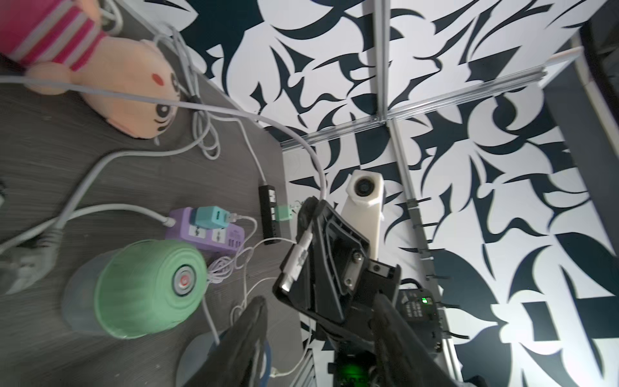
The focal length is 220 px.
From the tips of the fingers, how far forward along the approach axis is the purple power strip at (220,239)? ~25.7 centimetres.
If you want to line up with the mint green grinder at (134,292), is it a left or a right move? Left.
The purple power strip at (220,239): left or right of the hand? Left.
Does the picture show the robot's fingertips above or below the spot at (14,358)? Above.
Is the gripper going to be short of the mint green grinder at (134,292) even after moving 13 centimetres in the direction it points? No.
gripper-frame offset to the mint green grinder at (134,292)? Left 16.0 centimetres, down 7.7 centimetres and forward 6.9 centimetres.
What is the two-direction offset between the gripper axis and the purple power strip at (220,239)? Left 17.8 centimetres and down 17.9 centimetres.
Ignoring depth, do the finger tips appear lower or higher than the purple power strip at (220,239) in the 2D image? Lower.
